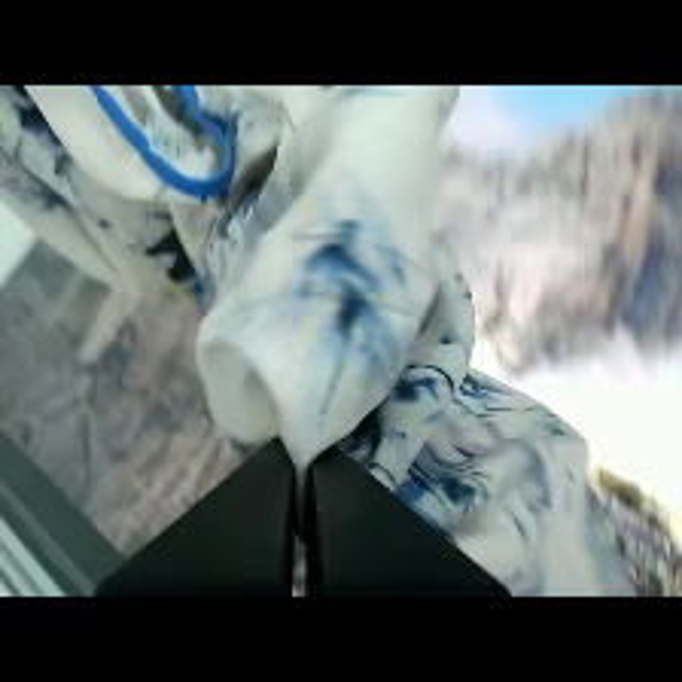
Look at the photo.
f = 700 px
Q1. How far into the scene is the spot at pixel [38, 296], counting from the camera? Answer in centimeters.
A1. 100.7cm.

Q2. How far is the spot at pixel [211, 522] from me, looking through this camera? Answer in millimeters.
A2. 115mm.

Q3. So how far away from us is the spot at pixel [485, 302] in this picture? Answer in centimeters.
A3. 65.8cm.

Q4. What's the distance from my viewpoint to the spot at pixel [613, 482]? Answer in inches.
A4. 21.1in.

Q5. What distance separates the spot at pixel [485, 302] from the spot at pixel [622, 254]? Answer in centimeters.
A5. 12.3cm.

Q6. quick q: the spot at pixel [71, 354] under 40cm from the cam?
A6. No.

